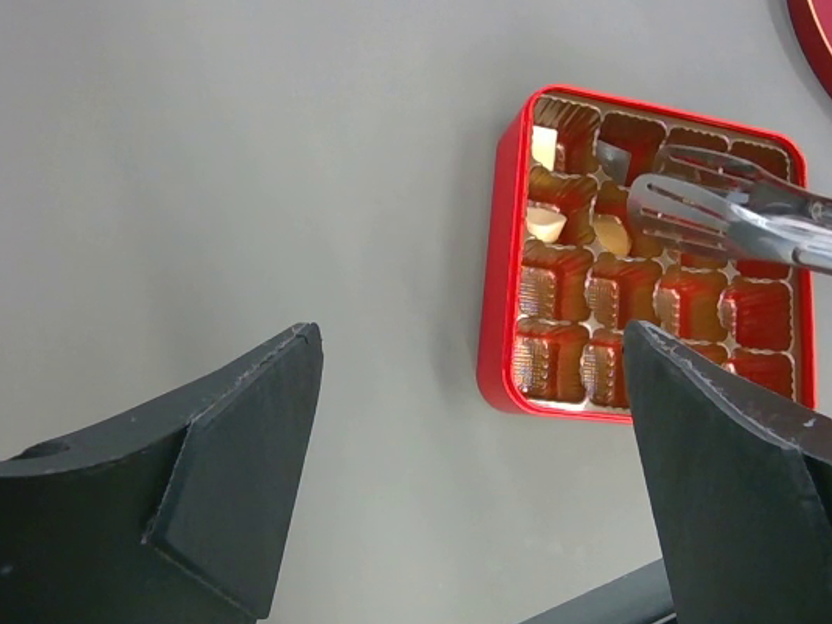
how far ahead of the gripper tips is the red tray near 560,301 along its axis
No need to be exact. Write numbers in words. fourteen centimetres
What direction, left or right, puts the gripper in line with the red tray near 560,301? right
